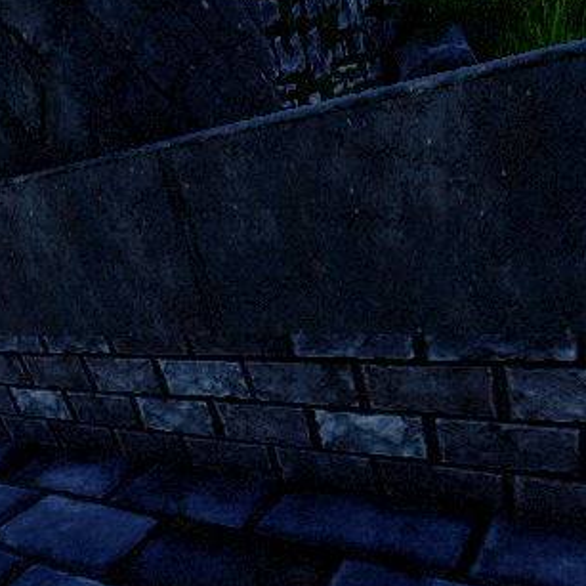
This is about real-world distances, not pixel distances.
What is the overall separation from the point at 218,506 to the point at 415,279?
98 centimetres

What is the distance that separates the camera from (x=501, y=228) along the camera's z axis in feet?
4.20

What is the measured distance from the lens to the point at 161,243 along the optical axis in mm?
1805

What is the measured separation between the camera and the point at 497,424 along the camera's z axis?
1.44m

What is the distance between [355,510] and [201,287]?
0.78 m

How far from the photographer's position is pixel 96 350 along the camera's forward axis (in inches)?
85.5

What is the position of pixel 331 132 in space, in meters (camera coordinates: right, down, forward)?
(0.09, -0.33, 1.41)

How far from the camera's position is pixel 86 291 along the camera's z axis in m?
2.06

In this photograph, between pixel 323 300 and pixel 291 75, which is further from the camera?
pixel 291 75

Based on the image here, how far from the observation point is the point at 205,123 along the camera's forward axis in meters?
2.69

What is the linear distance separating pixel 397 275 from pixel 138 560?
1121 millimetres

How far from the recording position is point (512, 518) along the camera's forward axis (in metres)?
1.49

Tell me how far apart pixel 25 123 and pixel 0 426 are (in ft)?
4.37

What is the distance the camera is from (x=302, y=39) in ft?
22.9

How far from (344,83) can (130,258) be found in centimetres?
634

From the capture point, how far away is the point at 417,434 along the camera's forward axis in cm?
158

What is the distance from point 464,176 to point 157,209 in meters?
0.86

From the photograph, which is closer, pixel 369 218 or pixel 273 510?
pixel 369 218

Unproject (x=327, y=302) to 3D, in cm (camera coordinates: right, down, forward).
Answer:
(9, 4, 157)

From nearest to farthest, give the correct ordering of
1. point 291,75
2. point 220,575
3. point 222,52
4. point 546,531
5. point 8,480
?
point 546,531 < point 220,575 < point 8,480 < point 222,52 < point 291,75

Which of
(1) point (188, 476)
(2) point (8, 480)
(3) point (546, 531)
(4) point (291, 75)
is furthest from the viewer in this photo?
(4) point (291, 75)

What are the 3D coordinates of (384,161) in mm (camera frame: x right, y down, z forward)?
(199, -267, 1370)

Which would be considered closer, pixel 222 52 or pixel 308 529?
pixel 308 529
